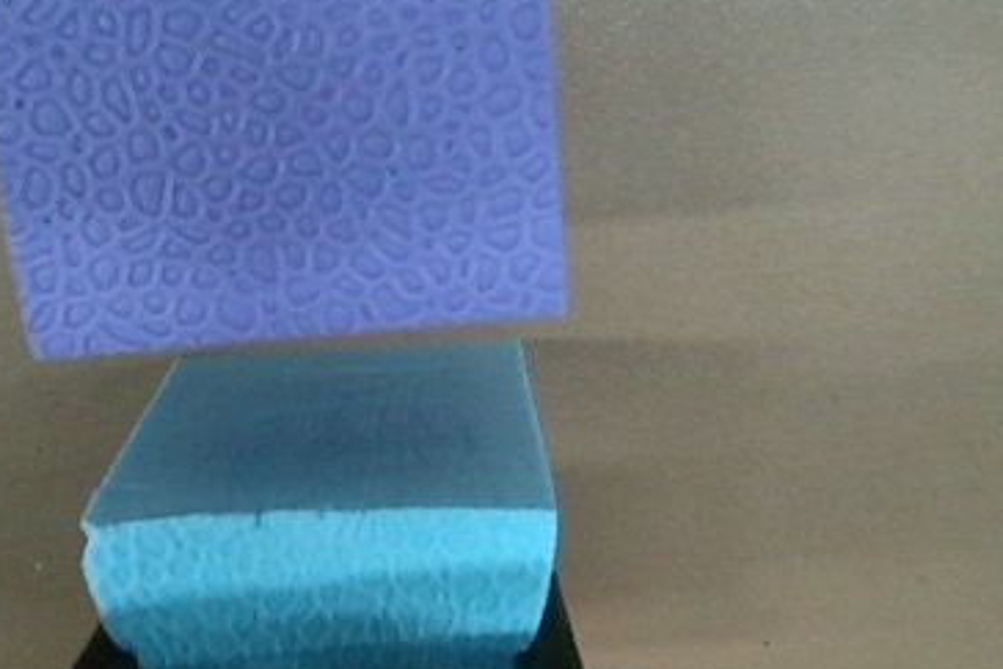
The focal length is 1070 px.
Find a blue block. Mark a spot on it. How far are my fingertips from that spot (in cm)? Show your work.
Where the fingertips would meet: at (344, 637), depth ~ 16.4 cm
Blue block: at (318, 560), depth ~ 13.1 cm
Forward = object depth - fingertip depth = 13.1 - 16.4 = -3.3 cm
Right of the fingertips ~ -0.1 cm
Down from the fingertips ~ -2.1 cm
Total distance = sqrt(forward**2 + right**2 + down**2) = sqrt((-3.3)**2 + (-0.1)**2 + (-2.1)**2) = 3.9 cm
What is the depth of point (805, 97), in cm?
17.1
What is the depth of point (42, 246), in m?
0.12
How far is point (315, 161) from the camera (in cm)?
11.3
